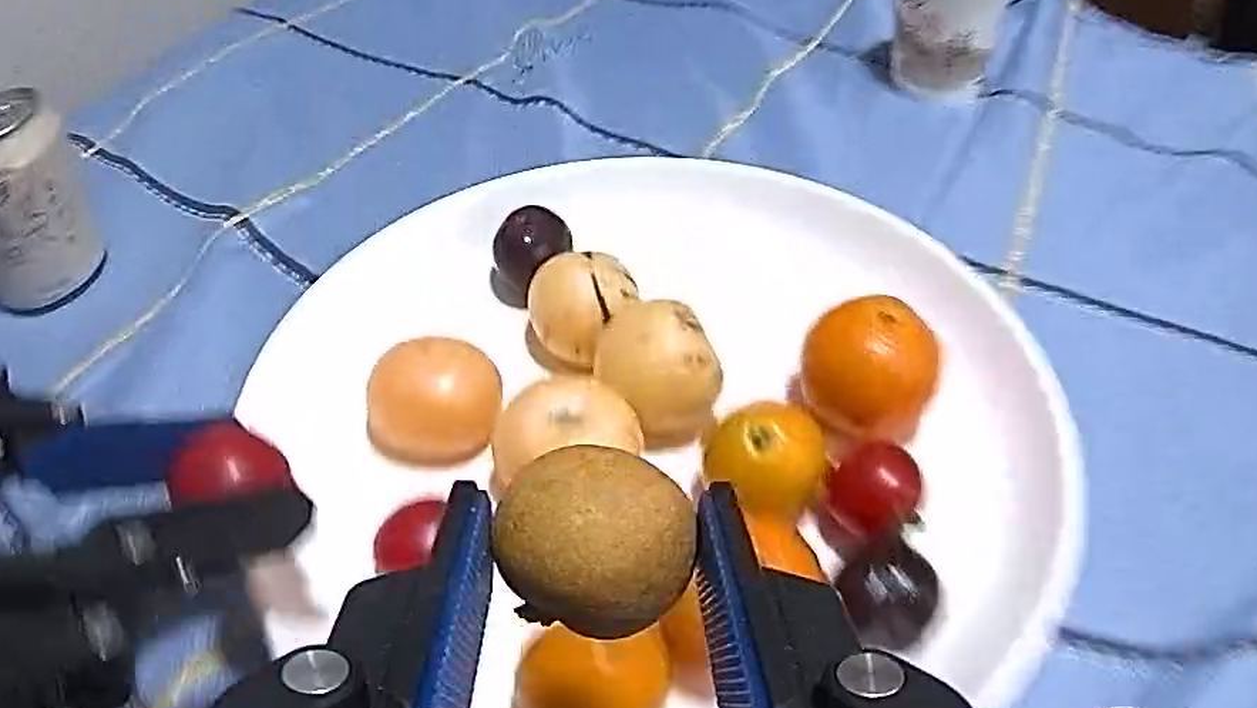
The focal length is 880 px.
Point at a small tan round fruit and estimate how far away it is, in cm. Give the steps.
Position in the image: (594, 534)
Endpoints: (564, 623), (626, 453)
Apparent size = √((626 − 564)² + (623 − 453)²) = 181 px
True size ≈ 2.5 cm
Depth = focal length × true size / apparent size = 880 × 2.5 / 181 = 12.2 cm
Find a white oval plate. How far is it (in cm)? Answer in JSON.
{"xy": [760, 251], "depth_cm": 33.4}
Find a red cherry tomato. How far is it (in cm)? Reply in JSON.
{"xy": [405, 527], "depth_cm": 22.5}
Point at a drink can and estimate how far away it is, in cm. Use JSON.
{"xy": [9, 168], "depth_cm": 31.1}
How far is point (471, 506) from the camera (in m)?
0.116
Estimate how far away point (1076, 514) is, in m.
0.215
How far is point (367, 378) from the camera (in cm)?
29.9
